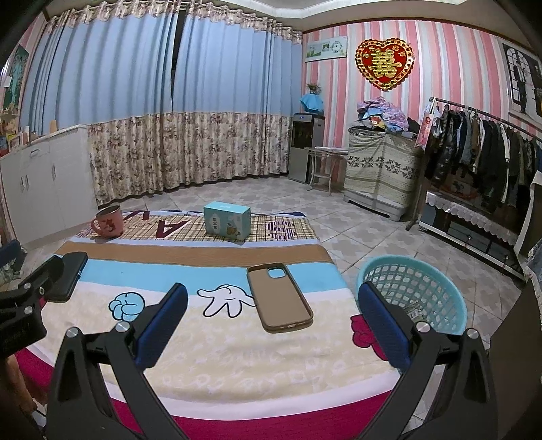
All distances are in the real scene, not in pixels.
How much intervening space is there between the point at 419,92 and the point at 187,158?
2923mm

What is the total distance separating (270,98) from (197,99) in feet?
3.48

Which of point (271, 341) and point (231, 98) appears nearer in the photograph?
point (271, 341)

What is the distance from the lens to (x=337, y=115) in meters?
2.57

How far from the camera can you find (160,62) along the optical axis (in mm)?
1573

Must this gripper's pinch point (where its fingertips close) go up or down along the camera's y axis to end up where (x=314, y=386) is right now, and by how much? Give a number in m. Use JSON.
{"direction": "down", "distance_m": 0.153}

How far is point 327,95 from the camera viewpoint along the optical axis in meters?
2.58

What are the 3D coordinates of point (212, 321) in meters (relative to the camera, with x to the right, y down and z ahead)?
(-0.084, 0.141, 0.265)

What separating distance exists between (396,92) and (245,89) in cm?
195.1

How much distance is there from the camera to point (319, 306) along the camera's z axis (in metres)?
0.31

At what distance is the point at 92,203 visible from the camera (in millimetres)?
1422

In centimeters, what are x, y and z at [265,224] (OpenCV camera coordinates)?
(-1.7, 0.6, 57.2)

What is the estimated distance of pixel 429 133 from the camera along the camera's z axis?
4.430 feet

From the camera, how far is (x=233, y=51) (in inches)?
79.14

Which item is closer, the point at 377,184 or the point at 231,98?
the point at 377,184

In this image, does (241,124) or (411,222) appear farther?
(241,124)

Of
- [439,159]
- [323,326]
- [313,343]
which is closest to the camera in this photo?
[313,343]

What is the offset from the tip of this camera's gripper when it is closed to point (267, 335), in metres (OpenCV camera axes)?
(-0.007, 0.116, 0.123)

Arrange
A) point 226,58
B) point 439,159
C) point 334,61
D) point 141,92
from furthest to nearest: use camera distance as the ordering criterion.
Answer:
point 334,61 → point 226,58 → point 141,92 → point 439,159

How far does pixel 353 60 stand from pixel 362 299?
10.383 feet

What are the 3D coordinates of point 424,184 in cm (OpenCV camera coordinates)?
(161.5, -39.8, 175.0)

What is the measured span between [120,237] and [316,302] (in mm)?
500

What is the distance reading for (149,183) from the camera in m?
2.13

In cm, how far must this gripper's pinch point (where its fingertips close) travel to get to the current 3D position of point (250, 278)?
23.9

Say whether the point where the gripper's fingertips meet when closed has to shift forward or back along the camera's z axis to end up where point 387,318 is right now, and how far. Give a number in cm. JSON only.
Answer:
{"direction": "back", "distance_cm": 5.7}

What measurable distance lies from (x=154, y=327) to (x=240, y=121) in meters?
2.88

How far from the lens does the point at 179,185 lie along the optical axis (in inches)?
97.13
